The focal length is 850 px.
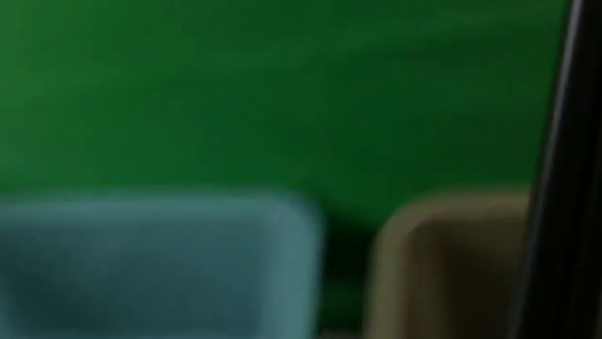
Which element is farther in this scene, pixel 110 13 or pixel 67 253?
pixel 67 253

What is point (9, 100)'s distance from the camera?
432mm

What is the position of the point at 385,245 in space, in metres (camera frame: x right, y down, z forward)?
(0.039, 0.035, 0.399)

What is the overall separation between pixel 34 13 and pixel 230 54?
9.4 centimetres

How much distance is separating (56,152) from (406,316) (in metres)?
0.21

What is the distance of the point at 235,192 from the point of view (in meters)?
0.45

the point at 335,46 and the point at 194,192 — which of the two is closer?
the point at 335,46

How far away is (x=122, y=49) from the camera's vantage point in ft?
1.32

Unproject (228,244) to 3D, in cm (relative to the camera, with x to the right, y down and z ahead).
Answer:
(-3.8, 4.0, 44.8)

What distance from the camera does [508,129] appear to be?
1.346 ft

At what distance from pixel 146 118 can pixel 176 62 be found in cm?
4.0

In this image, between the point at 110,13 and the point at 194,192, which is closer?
the point at 110,13

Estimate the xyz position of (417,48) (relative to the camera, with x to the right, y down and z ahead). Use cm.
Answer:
(5.0, -5.2, 38.5)

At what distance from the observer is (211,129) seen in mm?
431

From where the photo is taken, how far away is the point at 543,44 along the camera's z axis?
376 mm

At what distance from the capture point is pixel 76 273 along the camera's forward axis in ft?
1.55

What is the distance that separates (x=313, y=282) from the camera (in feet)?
1.27

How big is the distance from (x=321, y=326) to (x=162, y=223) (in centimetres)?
10.9

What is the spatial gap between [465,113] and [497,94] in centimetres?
1.7

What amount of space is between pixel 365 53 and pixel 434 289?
0.398 ft

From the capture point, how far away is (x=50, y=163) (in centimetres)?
45.9
